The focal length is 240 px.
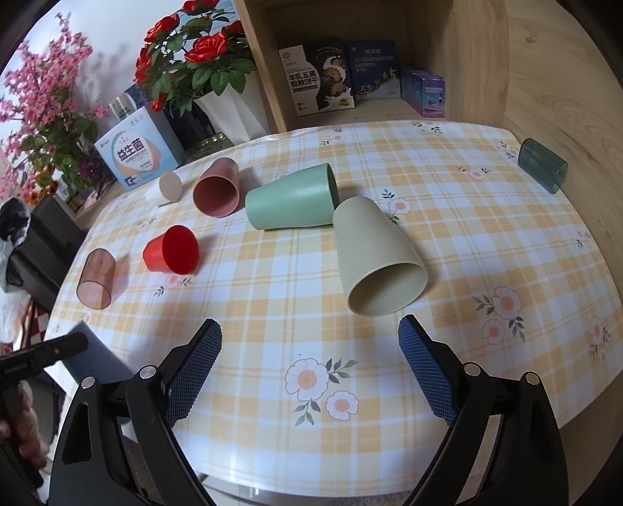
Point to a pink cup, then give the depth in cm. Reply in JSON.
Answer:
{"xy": [217, 188], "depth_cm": 37.4}

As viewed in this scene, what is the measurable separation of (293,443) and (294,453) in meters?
0.01

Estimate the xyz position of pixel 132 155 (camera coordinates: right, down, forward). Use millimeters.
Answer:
(-563, -331, 570)

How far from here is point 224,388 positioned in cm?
20.2

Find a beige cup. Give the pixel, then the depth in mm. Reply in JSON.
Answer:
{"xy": [376, 256], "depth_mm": 176}

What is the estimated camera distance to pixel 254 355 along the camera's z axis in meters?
0.22

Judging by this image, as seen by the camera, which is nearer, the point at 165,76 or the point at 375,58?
the point at 165,76

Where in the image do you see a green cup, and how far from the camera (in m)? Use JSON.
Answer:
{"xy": [292, 197], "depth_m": 0.262}

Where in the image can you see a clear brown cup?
(96, 278)

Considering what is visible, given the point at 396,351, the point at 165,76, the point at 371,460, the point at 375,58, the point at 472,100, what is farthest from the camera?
the point at 375,58

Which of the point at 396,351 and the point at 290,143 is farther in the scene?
the point at 290,143

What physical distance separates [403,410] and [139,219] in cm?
58.8

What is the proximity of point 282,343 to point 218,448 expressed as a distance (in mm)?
129

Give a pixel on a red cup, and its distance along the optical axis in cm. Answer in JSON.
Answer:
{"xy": [173, 250], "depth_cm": 28.3}

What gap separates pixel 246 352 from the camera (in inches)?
8.75

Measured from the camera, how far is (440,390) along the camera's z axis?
0.220 feet

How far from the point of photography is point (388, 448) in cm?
14.2

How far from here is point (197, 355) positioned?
0.09 meters

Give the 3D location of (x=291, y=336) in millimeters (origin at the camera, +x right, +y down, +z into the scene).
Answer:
(-15, 75, 224)

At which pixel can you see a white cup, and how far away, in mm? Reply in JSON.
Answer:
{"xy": [166, 188], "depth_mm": 410}

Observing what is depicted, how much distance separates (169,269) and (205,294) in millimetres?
58

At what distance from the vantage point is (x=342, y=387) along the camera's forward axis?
0.18 meters

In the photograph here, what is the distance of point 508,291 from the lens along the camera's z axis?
0.624ft
